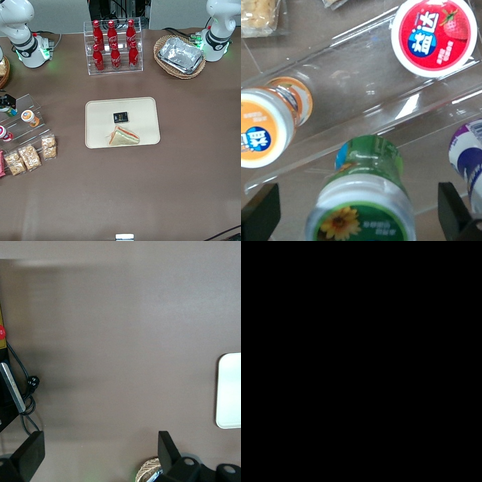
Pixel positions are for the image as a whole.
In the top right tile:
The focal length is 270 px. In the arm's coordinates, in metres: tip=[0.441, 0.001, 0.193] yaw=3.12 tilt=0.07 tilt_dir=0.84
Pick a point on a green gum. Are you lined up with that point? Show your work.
Green gum: pixel (360, 207)
Where the gripper would land: (361, 185)
Gap right in the picture ~ 0.003 m
Gap up in the picture ~ 0.005 m (measured parallel to the ground, though from here the point appears below the landing spot)
Picture right, in the arm's axes = (cos(yaw), sin(yaw)) = (cos(3.12), sin(3.12)) = (-1.000, 0.022)
Picture up, in the arm's axes = (-sin(yaw), cos(yaw)) = (-0.022, -1.000)
Move = gap right * picture right + gap up * picture up = 0.003 * (-1.000, 0.022) + 0.005 * (-0.022, -1.000) = (-0.003, -0.005) m
New position = tip + move = (0.441, 0.001) + (-0.003, -0.005) = (0.438, -0.004) m
Length of the move = sqrt((-0.003)**2 + (-0.005)**2) = 0.006 m
Lined up (within 0.02 m)? 0.006 < 0.02, so yes
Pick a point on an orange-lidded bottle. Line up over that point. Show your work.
Orange-lidded bottle: pixel (256, 124)
Where the gripper would land: (361, 185)
Gap right in the picture ~ -0.074 m
Gap up in the picture ~ 0.027 m
Picture right, in the arm's axes = (cos(yaw), sin(yaw)) = (cos(3.12), sin(3.12)) = (-1.000, 0.022)
Picture up, in the arm's axes = (-sin(yaw), cos(yaw)) = (-0.022, -1.000)
Move = gap right * picture right + gap up * picture up = -0.074 * (-1.000, 0.022) + 0.027 * (-0.022, -1.000) = (0.073, -0.029) m
New position = tip + move = (0.441, 0.001) + (0.073, -0.029) = (0.514, -0.028) m
Length of the move = sqrt(0.073**2 + (-0.029)**2) = 0.079 m
Already lined up (within 0.02 m)? 0.079 >= 0.02, so no
